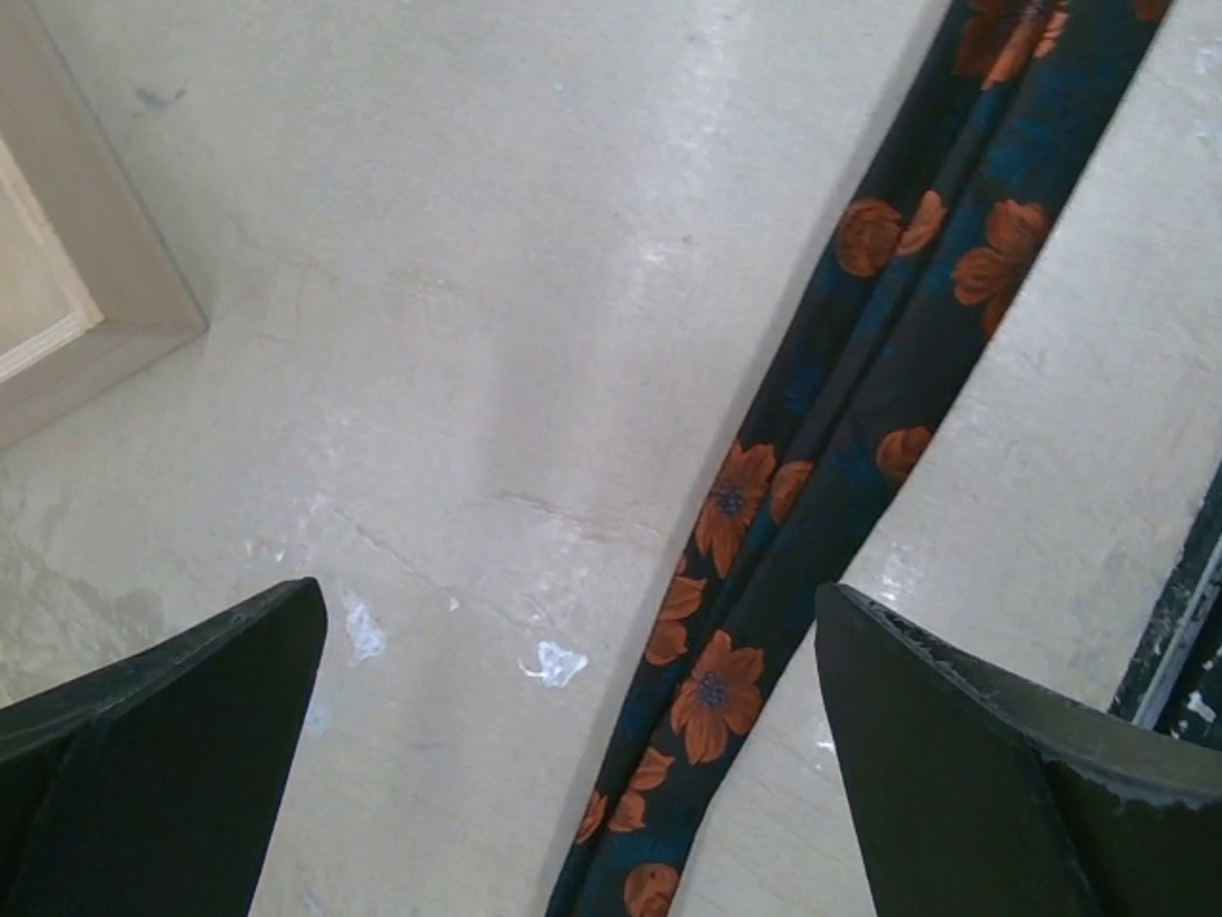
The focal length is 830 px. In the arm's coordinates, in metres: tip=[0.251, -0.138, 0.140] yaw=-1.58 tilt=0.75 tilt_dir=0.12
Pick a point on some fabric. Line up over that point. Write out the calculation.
Fabric: pixel (1026, 75)
Where the gripper would land: (628, 498)
Error right in the image ≈ 0.120 m
Error up in the image ≈ 0.131 m
Image right, in the arm's axes = (cos(yaw), sin(yaw)) = (cos(-1.58), sin(-1.58)) = (-0.009, -1.000)
Image up, in the arm's axes = (-sin(yaw), cos(yaw)) = (1.000, -0.009)
Move = error right × image right + error up × image up = 0.120 × (-0.009, -1.000) + 0.131 × (1.000, -0.009) = (0.130, -0.121) m
New position = tip + move = (0.251, -0.138) + (0.130, -0.121) = (0.381, -0.259) m
Length of the move = √(0.130² + (-0.121)²) = 0.178 m
Lined up before the move (within 0.02 m)? 0.178 ≥ 0.02, so no
